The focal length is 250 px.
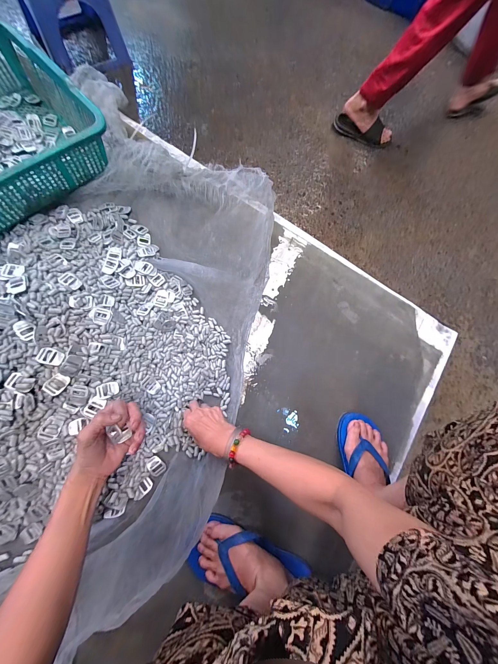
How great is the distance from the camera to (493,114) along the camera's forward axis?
40.94 inches

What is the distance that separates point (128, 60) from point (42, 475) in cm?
125.5

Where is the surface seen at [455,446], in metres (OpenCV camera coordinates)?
(0.261, 0.145, 0.316)

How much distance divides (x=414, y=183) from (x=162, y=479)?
1.253 metres

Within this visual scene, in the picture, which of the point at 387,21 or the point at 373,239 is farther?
the point at 387,21

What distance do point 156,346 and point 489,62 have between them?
1.440 meters

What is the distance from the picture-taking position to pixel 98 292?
531 millimetres

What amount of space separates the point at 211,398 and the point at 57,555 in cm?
31.9

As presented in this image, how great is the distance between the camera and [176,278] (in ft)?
1.955

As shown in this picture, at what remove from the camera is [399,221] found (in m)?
0.911

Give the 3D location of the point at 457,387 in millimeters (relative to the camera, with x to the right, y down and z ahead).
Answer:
(667, 176, 796)

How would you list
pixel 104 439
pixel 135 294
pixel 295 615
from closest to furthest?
pixel 295 615, pixel 104 439, pixel 135 294

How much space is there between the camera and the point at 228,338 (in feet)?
1.940

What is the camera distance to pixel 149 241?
0.620 metres

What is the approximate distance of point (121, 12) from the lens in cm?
90.7

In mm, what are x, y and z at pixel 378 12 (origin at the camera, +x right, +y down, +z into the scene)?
(557, -1369, 1069)

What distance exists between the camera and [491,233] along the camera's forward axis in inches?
37.25

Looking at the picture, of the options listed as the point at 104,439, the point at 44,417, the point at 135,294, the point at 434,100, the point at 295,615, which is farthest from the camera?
the point at 434,100

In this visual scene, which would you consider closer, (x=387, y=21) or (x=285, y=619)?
(x=285, y=619)

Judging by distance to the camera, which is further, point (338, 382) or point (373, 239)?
point (373, 239)

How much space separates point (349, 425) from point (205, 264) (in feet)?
1.681

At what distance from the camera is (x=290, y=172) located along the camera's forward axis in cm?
89.0

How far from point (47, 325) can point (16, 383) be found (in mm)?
110
